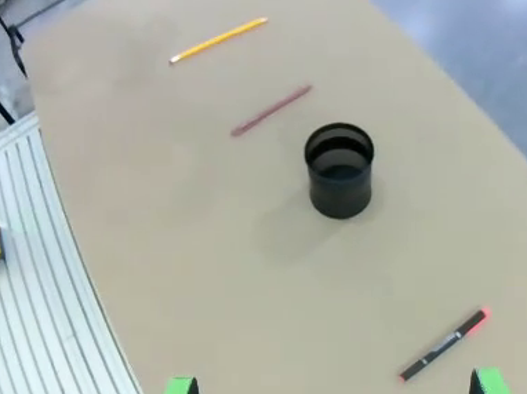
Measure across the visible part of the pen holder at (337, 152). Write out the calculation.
Physical size ≈ 12.1 cm
Edge pixels: (338, 123), (338, 218)
Size in pixels = 218 - 123 = 95 px
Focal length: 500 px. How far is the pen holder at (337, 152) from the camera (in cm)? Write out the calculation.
Depth = focal length * physical size / size in pixels = 500 * 12.1 / 95 = 63.7 cm
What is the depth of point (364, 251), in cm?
63.2
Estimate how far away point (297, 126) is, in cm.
71.2
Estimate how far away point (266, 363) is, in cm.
58.3
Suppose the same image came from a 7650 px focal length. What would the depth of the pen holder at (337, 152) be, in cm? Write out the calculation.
Depth = focal length * physical size / size in pixels = 7650 * 12.1 / 95 = 974.4 cm
